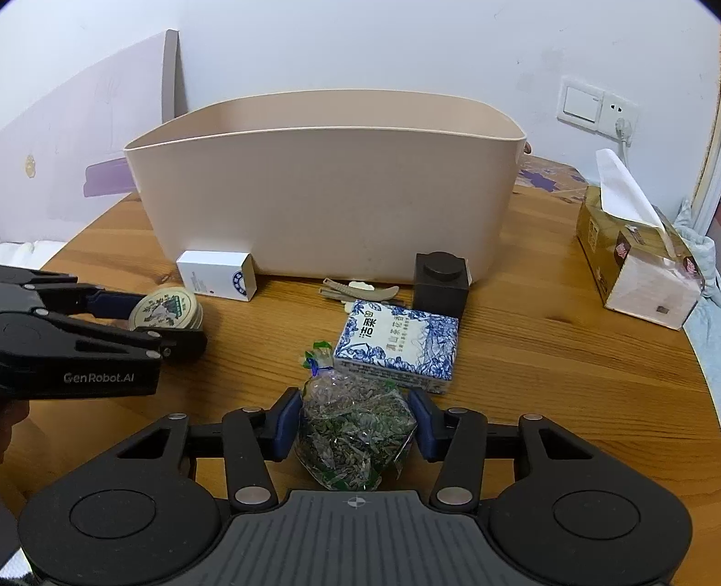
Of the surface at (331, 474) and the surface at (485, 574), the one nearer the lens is the surface at (485, 574).
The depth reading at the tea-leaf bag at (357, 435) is 4.3 inches.
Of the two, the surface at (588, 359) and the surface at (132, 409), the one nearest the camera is the surface at (132, 409).
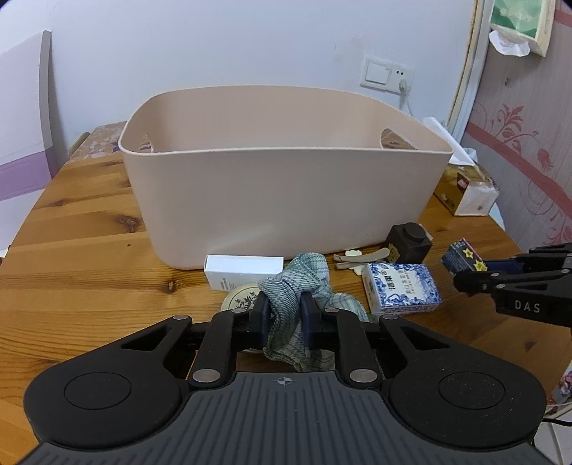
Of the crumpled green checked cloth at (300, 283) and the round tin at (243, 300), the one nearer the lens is the crumpled green checked cloth.
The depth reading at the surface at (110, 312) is 7.0 inches.
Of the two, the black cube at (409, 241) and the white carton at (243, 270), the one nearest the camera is the white carton.
